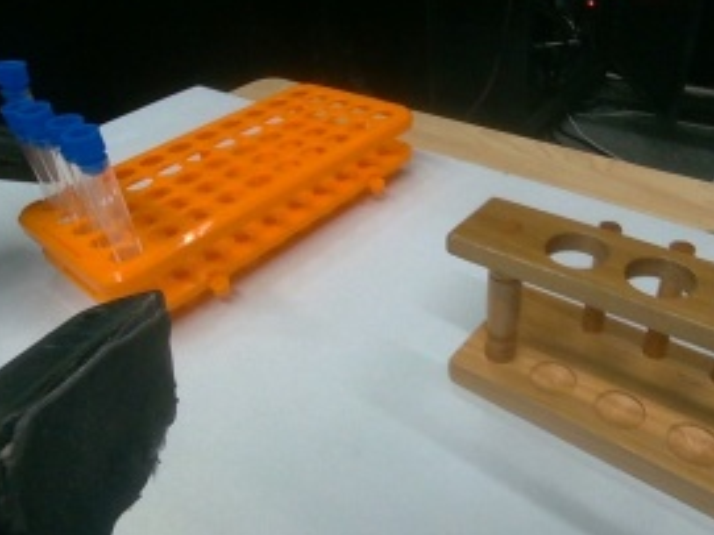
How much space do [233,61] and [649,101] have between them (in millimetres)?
1189

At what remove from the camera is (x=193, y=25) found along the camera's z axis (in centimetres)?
137.5

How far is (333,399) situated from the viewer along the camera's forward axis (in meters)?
0.27

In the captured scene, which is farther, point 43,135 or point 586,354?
point 43,135

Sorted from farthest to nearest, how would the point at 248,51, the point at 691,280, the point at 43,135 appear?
the point at 248,51, the point at 43,135, the point at 691,280

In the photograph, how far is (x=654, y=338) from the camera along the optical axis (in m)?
0.24

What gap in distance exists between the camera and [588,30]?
1881 millimetres

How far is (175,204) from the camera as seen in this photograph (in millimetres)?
353

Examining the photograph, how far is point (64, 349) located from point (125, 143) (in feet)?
1.74

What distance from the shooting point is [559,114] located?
1.85m

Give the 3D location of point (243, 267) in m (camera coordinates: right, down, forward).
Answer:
(-0.071, 0.000, 0.368)

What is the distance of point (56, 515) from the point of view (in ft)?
0.20

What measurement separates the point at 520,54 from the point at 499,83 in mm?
97

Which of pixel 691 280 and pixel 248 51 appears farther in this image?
pixel 248 51

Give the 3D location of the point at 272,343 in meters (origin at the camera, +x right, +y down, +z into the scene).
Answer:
(-0.044, 0.041, 0.309)

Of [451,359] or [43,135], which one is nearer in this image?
[451,359]

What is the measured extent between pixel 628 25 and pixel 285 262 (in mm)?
1876

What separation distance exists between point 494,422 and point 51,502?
214mm

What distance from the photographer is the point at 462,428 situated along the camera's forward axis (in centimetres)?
24.9

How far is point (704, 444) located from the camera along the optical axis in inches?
8.27

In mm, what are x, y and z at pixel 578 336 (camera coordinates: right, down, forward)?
(104, 32, 263)

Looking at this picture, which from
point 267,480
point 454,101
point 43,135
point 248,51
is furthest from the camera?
point 454,101

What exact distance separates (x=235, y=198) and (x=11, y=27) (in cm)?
94.4
